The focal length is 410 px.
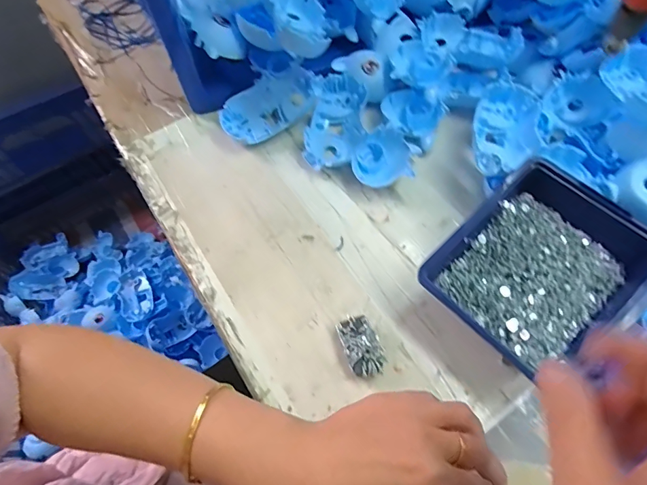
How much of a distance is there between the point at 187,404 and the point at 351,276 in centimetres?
20.7

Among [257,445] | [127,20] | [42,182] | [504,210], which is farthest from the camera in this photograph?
[42,182]

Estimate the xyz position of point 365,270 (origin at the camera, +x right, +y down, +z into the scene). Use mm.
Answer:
(43, 29, 422)

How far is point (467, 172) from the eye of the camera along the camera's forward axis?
495 millimetres

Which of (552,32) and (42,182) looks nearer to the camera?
(552,32)

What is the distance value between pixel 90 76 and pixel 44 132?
577mm

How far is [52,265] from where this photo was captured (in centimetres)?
112.7

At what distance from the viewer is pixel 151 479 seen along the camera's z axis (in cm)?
37.3

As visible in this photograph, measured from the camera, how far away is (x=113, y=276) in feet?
3.006

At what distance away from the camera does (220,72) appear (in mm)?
498

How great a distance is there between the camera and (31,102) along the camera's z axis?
93.0cm

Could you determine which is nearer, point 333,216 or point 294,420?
point 294,420

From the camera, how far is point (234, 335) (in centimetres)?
38.9

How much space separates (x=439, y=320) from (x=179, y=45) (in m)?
0.395

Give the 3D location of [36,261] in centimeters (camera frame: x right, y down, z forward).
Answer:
(-79.6, 5.4, 113.6)

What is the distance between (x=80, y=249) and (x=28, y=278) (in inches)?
5.72

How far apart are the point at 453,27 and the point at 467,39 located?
23mm

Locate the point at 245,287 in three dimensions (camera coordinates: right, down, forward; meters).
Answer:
(-0.079, 0.046, 0.415)

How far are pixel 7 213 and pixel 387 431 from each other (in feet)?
4.208

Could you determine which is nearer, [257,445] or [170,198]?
[257,445]

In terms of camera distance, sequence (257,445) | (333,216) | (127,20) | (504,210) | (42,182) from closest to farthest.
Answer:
(257,445) → (504,210) → (333,216) → (127,20) → (42,182)

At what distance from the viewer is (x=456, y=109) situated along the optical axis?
488 mm

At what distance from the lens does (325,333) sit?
1.277 feet
